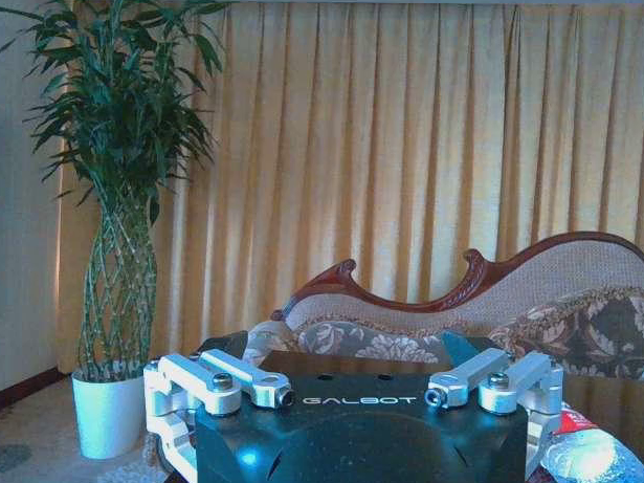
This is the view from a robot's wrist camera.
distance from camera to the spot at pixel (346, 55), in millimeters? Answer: 2402 millimeters.
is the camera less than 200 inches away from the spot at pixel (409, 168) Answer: Yes.
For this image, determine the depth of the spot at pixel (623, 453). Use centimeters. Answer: 36.1 centimeters.
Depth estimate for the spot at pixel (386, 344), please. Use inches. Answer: 64.3 inches.
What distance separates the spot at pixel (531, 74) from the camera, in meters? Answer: 2.331 meters.
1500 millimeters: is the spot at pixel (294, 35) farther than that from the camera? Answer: Yes.
